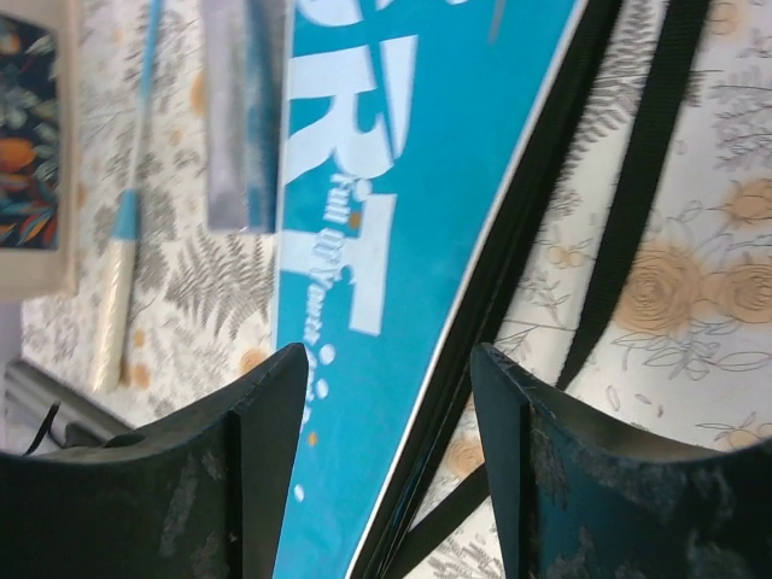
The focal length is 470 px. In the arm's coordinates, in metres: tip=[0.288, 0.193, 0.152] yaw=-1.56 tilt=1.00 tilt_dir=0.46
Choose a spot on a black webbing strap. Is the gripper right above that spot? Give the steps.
Black webbing strap: at (658, 109)
Spot straight below the gripper: (527, 326)
Offset right in the image ≈ 0.065 m
Offset up in the image ≈ 0.103 m
Image right, in the arm's axes = (cos(yaw), sin(yaw)) = (cos(-1.56), sin(-1.56)) = (0.011, -1.000)
Image up, in the arm's axes = (-sin(yaw), cos(yaw)) = (1.000, 0.011)
Move = offset right * image right + offset up * image up = 0.065 * (0.011, -1.000) + 0.103 * (1.000, 0.011) = (0.104, -0.064) m
New position = tip + move = (0.288, 0.193) + (0.104, -0.064) = (0.392, 0.129) m
Distance to move = sqrt(0.104^2 + (-0.064)^2) = 0.122 m
Lined up (within 0.02 m)? 0.122 >= 0.02, so no
